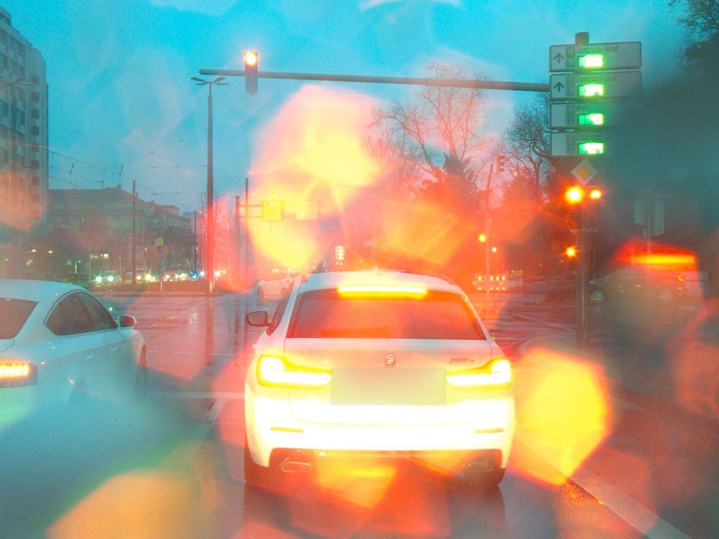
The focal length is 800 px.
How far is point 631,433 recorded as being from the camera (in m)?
7.90

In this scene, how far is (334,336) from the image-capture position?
483 centimetres

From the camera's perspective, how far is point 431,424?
4833 millimetres

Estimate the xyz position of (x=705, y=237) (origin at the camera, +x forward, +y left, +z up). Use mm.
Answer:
(16083, -6839, 609)

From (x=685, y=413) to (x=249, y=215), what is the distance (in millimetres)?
61405

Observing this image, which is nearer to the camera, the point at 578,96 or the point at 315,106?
the point at 578,96

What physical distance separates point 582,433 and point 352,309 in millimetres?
1536

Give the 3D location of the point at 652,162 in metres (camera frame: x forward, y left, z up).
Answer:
(16.29, -5.87, 2.05)

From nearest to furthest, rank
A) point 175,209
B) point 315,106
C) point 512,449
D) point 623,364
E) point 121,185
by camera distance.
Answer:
point 512,449
point 623,364
point 175,209
point 121,185
point 315,106

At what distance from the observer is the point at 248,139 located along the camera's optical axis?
68.0 meters

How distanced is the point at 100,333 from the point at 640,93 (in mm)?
12854

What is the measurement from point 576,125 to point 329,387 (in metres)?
13.0

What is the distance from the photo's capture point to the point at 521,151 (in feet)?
55.1

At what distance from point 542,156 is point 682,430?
9.38 meters

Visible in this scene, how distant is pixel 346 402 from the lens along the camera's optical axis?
190 inches

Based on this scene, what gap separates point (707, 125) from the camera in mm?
15907

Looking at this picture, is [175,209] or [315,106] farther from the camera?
[315,106]

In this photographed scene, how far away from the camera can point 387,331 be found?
4.90 metres

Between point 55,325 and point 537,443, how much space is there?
128 inches

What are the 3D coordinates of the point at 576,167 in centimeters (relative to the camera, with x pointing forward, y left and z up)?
(1665, -446, 200)

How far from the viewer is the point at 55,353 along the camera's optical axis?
5379 mm

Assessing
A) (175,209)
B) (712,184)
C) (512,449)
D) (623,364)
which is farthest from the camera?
(175,209)
